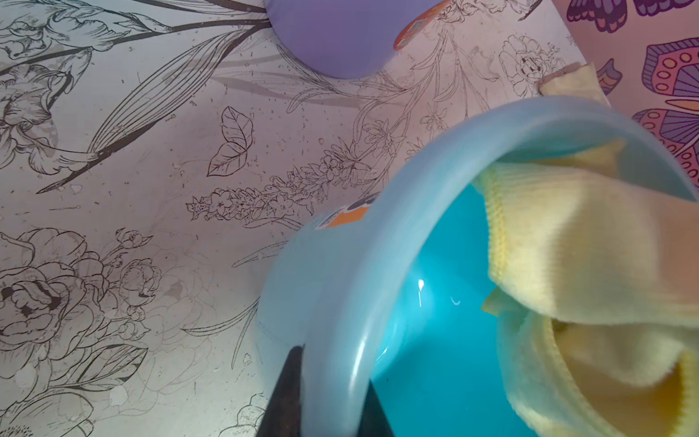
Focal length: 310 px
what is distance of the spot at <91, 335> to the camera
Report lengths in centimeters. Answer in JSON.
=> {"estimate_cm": 20.9}
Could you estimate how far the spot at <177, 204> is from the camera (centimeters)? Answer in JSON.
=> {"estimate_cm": 24.2}
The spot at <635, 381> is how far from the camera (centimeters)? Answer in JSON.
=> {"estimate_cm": 11.9}
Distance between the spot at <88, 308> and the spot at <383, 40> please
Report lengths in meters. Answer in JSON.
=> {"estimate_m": 0.303}
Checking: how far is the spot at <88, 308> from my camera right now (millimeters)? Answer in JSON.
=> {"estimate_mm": 210}
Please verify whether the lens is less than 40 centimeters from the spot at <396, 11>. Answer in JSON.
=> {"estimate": true}
